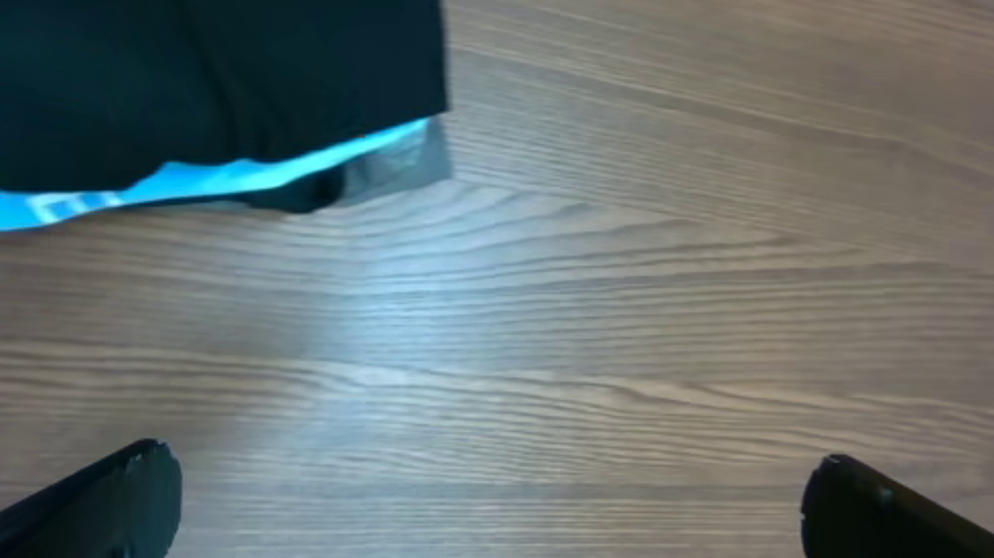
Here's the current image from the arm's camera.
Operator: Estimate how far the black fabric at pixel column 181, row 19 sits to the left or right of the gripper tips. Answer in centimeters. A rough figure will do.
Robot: 12 cm to the left
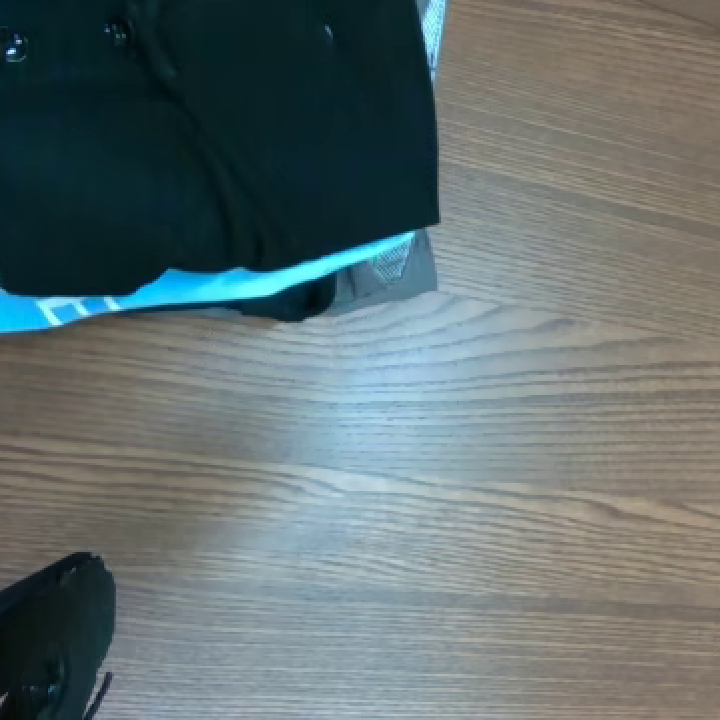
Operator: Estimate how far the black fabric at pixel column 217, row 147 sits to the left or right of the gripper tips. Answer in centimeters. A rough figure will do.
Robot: 8 cm to the left
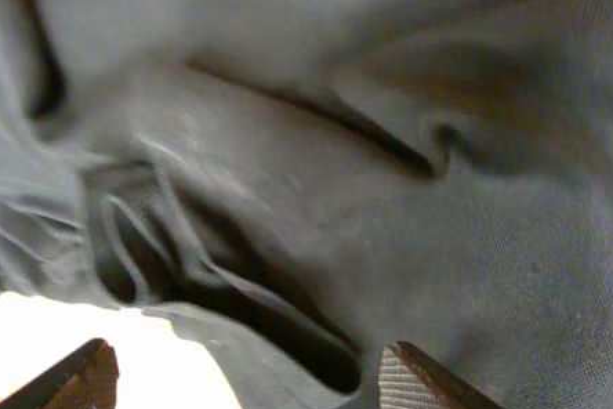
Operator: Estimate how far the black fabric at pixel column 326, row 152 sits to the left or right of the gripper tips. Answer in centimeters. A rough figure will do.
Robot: 2 cm to the right
